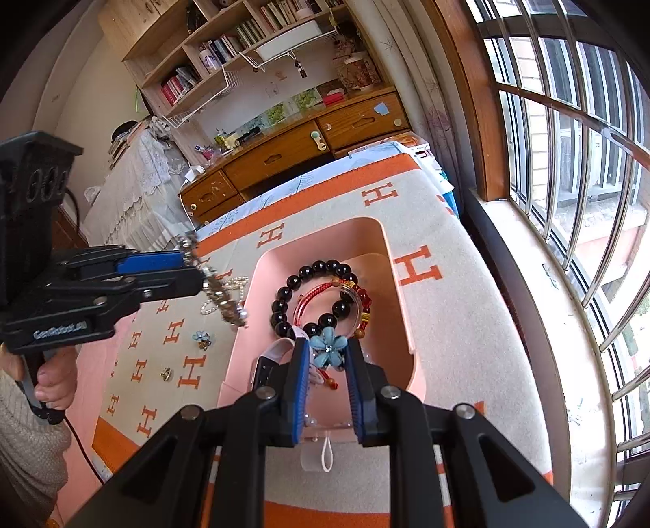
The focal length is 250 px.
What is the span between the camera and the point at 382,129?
0.816m

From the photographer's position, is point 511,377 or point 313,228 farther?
point 313,228

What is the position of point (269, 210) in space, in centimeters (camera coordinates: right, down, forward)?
(-10.6, -12.9, 44.5)

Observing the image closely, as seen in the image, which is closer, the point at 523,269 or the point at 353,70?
the point at 523,269

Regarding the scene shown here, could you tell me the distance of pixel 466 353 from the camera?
0.464 ft

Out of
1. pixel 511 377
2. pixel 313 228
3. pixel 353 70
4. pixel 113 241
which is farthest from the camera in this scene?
pixel 113 241

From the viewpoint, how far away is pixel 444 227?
22.4 cm

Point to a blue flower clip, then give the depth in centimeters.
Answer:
(327, 347), 11.8 centimeters

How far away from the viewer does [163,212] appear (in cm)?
114.3

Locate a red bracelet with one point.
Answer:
[353, 293]

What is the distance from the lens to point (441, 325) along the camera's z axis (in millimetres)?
165

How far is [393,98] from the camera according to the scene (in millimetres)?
715

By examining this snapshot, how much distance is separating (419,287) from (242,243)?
311 millimetres

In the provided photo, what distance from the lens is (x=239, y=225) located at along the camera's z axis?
0.472m

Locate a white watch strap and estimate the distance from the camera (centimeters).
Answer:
(276, 353), 19.3 centimeters

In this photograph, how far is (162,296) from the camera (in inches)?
4.77

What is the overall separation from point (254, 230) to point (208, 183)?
0.875 metres

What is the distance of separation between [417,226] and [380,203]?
0.249ft

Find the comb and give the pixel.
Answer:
(221, 296)

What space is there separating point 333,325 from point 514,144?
78.5cm

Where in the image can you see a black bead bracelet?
(308,293)

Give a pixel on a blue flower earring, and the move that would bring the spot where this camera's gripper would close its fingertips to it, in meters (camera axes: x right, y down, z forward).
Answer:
(201, 338), offset (-0.150, 0.033, 0.136)

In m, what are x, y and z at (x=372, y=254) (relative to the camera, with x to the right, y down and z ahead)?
(0.046, -0.026, 0.243)
